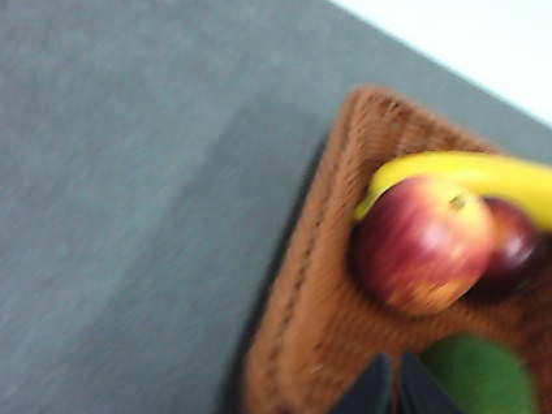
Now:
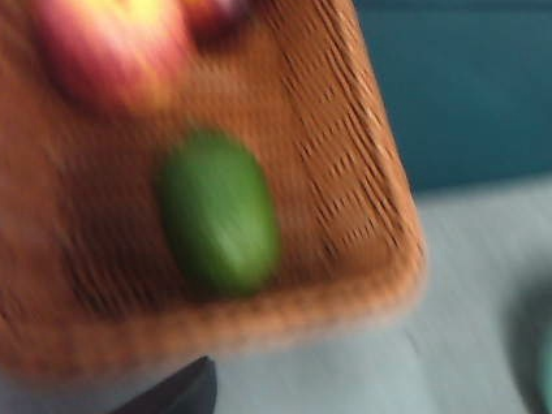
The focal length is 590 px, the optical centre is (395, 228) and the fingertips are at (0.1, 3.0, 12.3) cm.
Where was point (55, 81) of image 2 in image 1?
[358, 273]
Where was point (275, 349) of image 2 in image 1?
out of view
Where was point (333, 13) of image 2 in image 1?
out of view
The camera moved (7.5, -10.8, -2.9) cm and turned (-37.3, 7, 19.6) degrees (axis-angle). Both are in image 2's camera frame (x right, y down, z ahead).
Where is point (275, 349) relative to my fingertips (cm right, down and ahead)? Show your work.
Same point in image 1: out of view, so can't triangulate
Depth ≈ 31.6 cm
Right of the camera = (x - centre x) * depth / focal length = (275 - 395) * 31.6 / 590 = -6.4 cm
Down from the camera = (y - centre y) * depth / focal length = (349 - 228) * 31.6 / 590 = 6.5 cm
From the fingertips = (right, down, depth) - fingertips = (-6.4, 6.5, 31.6) - (0.1, 3.0, 12.3) = (-6.5, 3.5, 19.3) cm
Between the fingers? no
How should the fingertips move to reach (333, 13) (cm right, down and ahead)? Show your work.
Same point in image 1: out of view, so can't triangulate
Depth ≈ 33.4 cm
Right of the camera = (x - centre x) * depth / focal length = (333 - 395) * 33.4 / 590 = -3.5 cm
Down from the camera = (y - centre y) * depth / focal length = (13 - 228) * 33.4 / 590 = -12.2 cm
From the fingertips = (right, down, depth) - fingertips = (-3.5, -12.2, 33.4) - (0.1, 3.0, 12.3) = (-3.6, -15.2, 21.1) cm
Between the fingers? no
